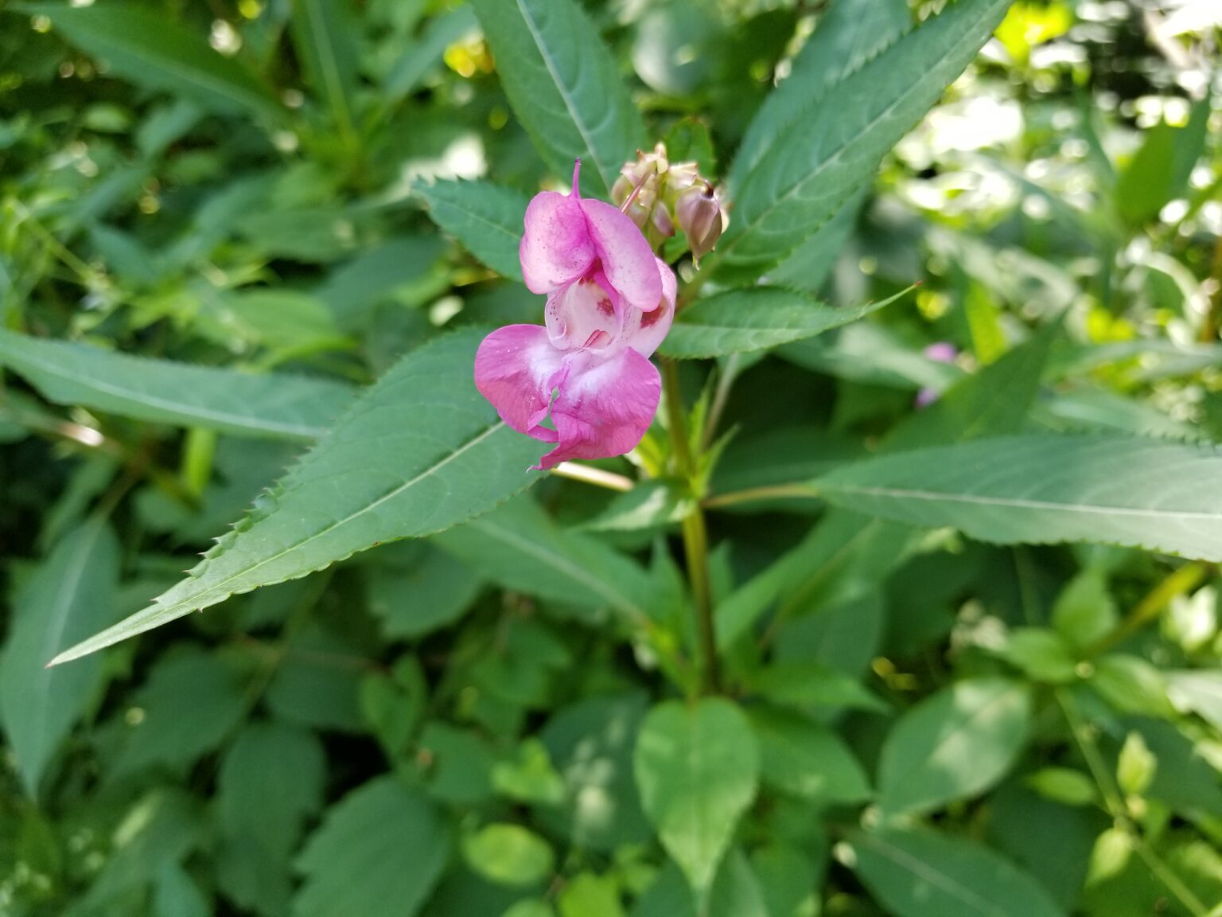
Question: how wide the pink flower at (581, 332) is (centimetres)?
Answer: 2.1 centimetres

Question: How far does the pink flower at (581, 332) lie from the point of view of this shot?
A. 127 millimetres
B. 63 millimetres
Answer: A. 127 millimetres

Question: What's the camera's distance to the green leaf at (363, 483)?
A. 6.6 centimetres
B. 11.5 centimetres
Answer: B. 11.5 centimetres

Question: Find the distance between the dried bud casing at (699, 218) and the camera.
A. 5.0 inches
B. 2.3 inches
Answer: A. 5.0 inches

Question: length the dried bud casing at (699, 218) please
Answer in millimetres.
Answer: 10 millimetres

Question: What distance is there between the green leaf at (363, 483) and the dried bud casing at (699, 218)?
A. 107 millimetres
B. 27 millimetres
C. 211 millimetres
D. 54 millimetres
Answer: D. 54 millimetres

